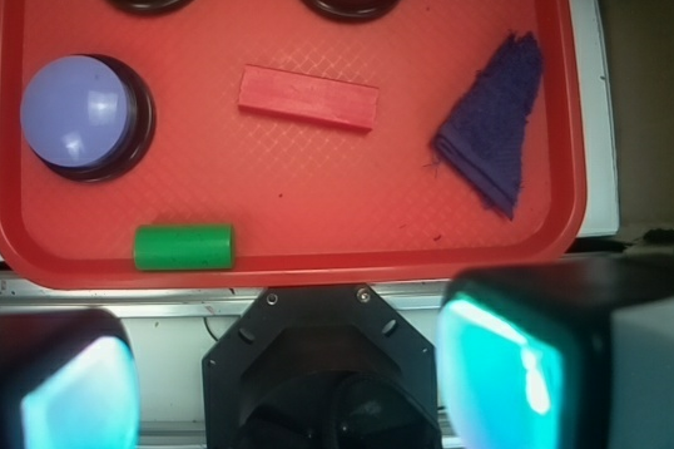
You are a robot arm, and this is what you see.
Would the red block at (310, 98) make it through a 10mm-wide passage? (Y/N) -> N
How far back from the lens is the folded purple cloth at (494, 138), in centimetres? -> 28.4cm
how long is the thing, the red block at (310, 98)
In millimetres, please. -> 93mm
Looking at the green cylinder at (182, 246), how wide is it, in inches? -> 1.1in
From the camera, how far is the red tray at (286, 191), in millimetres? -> 284mm
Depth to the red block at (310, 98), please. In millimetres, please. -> 279mm
